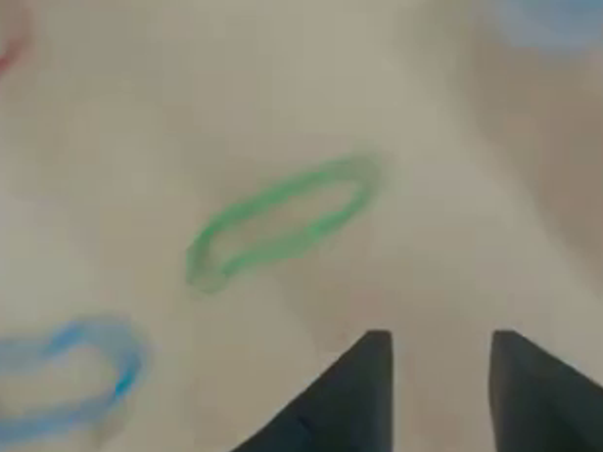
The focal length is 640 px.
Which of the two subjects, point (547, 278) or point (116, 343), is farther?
point (116, 343)

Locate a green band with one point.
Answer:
(284, 218)

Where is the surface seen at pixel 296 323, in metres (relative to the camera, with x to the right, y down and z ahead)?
(-0.001, 0.036, 0.235)

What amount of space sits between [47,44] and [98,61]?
0.072 ft

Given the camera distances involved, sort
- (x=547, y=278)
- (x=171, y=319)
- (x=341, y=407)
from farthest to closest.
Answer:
(x=171, y=319) > (x=547, y=278) > (x=341, y=407)

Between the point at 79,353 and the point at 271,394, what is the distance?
75mm

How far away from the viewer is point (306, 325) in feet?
0.77

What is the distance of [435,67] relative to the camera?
23.4cm

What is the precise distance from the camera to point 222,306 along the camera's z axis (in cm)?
24.1

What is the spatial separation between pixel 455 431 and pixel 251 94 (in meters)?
0.15

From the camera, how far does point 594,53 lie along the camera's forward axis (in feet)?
0.73

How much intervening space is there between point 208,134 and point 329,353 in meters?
0.09

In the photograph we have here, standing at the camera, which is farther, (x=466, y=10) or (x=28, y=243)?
(x=28, y=243)

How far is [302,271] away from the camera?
0.24m

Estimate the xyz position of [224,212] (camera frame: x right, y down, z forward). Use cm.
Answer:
(-2.8, -0.5, 24.4)

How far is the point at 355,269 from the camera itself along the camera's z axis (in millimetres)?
233

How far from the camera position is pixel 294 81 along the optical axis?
24.4cm

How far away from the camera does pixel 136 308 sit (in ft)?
0.81
